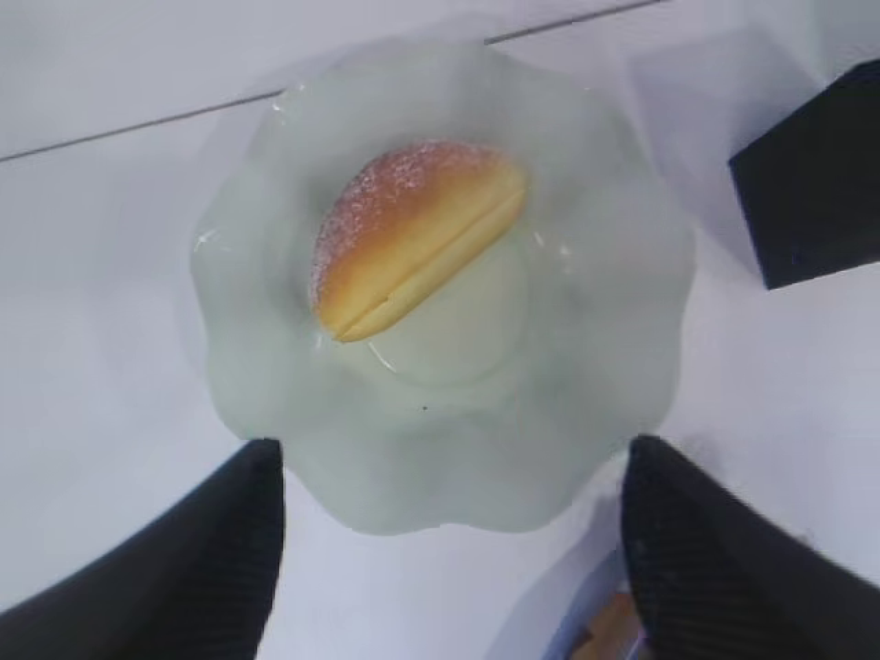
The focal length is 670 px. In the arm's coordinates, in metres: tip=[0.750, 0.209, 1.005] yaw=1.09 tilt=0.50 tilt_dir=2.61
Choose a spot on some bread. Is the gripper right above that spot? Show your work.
Bread: pixel (426, 205)
Going straight down, the gripper lands at: (436, 427)
Gap right in the image ≈ -0.006 m
Gap up in the image ≈ 0.097 m
Image right, in the arm's axes = (cos(yaw), sin(yaw)) = (cos(1.09), sin(1.09)) = (0.462, 0.887)
Image up, in the arm's axes = (-sin(yaw), cos(yaw)) = (-0.887, 0.462)
Move = gap right · image right + gap up · image up = -0.006 · (0.462, 0.887) + 0.097 · (-0.887, 0.462) = (-0.089, 0.039) m
Goal = tip + move = (0.750, 0.209) + (-0.089, 0.039) = (0.661, 0.248) m
Length of the move = √((-0.089)² + 0.039²) = 0.097 m
Lined up (within 0.02 m)? 0.097 ≥ 0.02, so no
